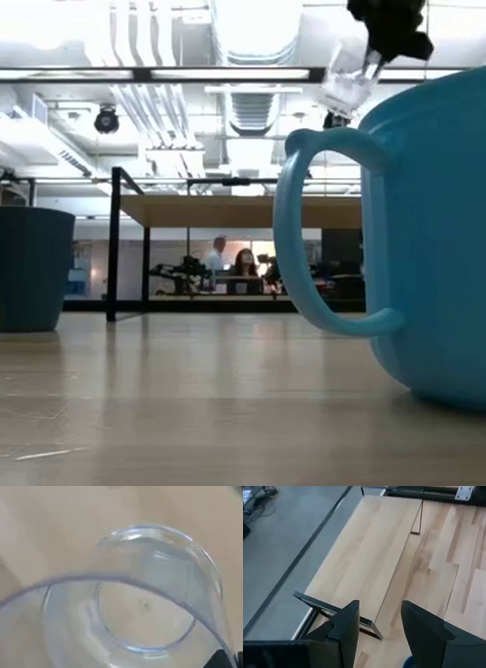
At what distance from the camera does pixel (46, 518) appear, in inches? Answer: 14.2 inches
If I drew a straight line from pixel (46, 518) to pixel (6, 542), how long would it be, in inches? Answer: 1.7 inches
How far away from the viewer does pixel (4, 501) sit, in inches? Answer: 14.8 inches
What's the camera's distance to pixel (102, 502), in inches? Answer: 13.7 inches
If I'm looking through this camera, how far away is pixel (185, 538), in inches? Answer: 12.6 inches
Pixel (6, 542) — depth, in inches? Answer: 14.4 inches
